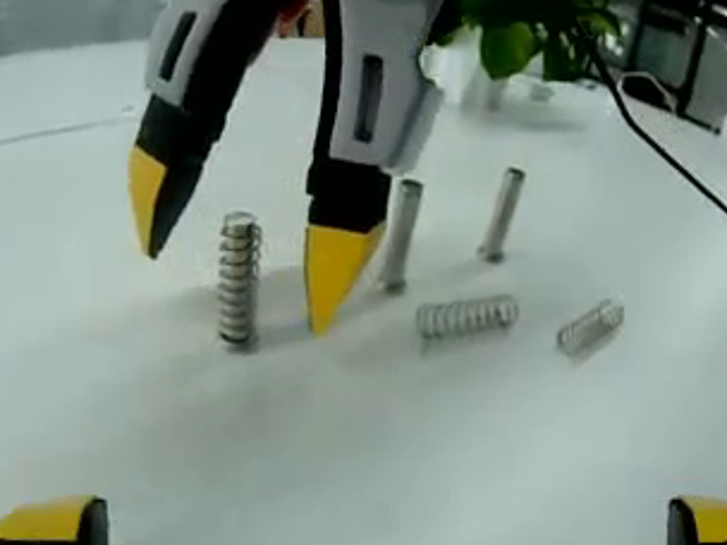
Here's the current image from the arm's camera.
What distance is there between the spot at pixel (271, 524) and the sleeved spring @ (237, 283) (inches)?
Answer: 3.6 inches
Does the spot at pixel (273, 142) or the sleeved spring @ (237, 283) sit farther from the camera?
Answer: The spot at pixel (273, 142) is the more distant one.
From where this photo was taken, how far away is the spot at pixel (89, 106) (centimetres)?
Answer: Its depth is about 49.3 centimetres.
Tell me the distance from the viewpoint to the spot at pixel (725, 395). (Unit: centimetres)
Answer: About 22.8 centimetres from the camera.
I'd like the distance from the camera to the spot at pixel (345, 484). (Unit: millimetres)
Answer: 162 millimetres or so.
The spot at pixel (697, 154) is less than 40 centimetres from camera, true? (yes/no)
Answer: no
